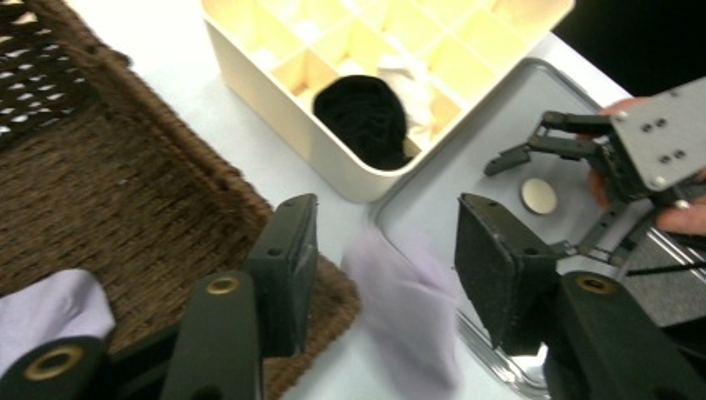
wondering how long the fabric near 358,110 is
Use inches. Around 2.8 inches long.
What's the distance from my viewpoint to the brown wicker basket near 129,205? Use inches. Looks like 10.2 inches.
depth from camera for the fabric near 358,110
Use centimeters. It's roughly 24.7 centimeters from the lens.
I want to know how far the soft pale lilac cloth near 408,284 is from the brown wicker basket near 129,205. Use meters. approx 0.217 meters
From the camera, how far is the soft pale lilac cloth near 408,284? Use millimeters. I'd estimate 284 millimeters.
